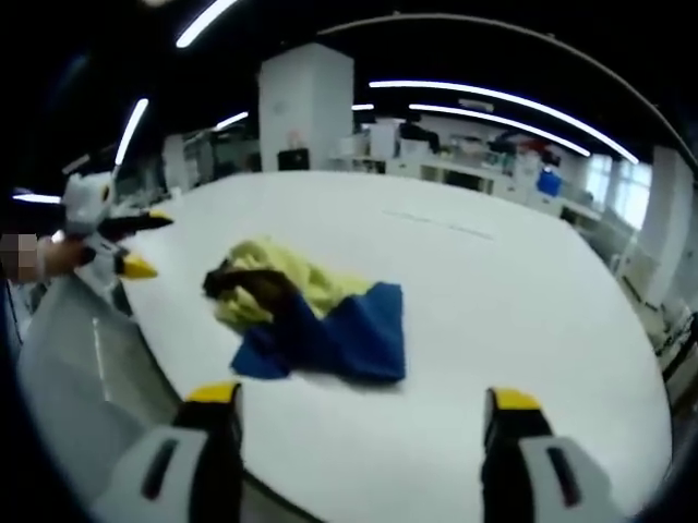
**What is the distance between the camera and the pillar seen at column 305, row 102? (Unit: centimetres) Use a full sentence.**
The camera is separated from the pillar seen at column 305, row 102 by 220.9 centimetres.

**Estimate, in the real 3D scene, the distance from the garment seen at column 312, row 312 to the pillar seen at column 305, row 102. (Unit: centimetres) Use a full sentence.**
distance from the garment seen at column 312, row 312 to the pillar seen at column 305, row 102 is roughly 312.6 centimetres

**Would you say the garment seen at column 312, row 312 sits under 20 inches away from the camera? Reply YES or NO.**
YES

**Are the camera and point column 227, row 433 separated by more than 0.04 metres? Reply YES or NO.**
YES

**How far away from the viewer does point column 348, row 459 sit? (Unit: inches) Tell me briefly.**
Point column 348, row 459 sits 5.1 inches from the camera.

